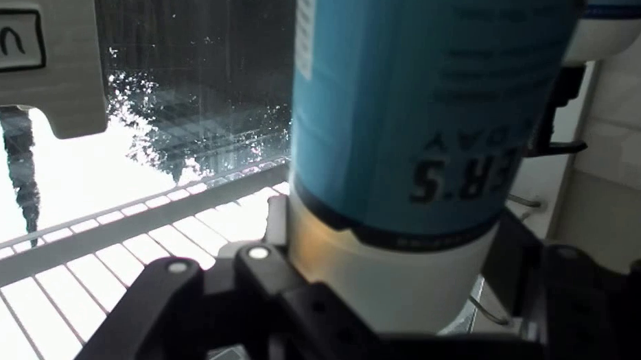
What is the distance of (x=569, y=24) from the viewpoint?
0.089 m

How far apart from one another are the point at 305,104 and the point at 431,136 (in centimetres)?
2.8

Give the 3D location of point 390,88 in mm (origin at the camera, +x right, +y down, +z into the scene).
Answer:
(12, -16, 90)

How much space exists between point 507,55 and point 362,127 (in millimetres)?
28

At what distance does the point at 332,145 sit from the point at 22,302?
1.192 feet

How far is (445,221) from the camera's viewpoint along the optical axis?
0.111m

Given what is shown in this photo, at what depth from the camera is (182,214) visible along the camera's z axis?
1.584ft

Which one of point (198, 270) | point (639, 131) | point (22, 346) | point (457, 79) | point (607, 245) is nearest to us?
point (457, 79)

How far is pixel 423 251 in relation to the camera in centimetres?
11.6

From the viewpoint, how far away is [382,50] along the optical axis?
0.087 meters

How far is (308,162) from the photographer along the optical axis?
113mm

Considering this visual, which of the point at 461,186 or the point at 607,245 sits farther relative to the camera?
the point at 607,245

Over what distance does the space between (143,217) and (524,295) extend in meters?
0.387

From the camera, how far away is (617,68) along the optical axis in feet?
1.501

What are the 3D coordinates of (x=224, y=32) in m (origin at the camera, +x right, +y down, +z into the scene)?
(-0.114, -0.176, 0.588)

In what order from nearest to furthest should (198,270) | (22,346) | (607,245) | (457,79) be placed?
(457,79) < (198,270) < (22,346) < (607,245)

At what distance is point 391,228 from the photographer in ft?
0.364

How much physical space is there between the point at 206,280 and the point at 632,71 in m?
0.462

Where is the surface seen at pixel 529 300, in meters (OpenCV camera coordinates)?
(0.050, 0.029, 0.126)

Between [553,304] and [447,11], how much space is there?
0.191 ft

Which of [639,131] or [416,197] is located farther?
[639,131]

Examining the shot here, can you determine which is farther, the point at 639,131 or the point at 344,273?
the point at 639,131

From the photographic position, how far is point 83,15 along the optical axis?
0.823 ft
